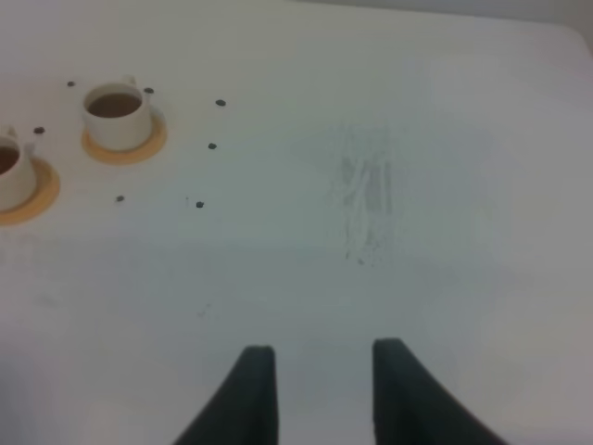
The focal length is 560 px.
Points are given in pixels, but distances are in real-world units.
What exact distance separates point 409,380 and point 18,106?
1.634 feet

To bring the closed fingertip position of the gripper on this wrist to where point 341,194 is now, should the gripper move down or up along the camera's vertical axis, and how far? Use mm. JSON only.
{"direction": "up", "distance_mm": 56}

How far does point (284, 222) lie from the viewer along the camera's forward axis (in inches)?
16.81

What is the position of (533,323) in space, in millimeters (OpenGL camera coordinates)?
(161, -65, -380)

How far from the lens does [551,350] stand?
36.7cm

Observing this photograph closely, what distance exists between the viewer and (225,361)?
0.353 meters

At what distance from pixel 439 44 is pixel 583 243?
26.7cm

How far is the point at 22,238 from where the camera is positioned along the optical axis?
16.01 inches

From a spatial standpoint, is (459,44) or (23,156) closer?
(23,156)

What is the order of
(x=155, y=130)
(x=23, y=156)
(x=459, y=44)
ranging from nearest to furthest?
(x=23, y=156)
(x=155, y=130)
(x=459, y=44)

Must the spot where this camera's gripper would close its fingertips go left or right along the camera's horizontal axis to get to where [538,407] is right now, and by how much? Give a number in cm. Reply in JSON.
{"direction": "right", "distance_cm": 14.4}

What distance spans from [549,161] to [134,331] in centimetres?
36.4

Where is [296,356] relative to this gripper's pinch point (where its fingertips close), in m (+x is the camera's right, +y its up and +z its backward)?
(-0.003, -0.052, -0.237)

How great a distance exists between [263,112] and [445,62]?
0.201 m

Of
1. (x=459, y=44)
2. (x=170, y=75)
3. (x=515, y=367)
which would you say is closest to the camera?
(x=515, y=367)

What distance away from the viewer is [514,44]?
0.594 meters

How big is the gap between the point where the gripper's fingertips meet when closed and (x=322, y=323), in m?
0.256

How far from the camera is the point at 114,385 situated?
34.0cm

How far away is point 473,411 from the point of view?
340mm

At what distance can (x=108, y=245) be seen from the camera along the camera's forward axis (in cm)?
40.7

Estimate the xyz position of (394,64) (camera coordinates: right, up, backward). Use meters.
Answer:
(0.100, 0.162, -0.563)

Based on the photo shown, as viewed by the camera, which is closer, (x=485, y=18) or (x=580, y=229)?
(x=580, y=229)

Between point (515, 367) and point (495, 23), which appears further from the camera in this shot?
point (495, 23)

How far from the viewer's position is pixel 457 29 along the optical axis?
0.609 metres

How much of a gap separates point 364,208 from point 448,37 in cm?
26.7

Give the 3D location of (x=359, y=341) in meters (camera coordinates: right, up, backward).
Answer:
(0.043, -0.075, -0.365)

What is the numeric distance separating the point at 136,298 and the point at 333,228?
0.151 metres
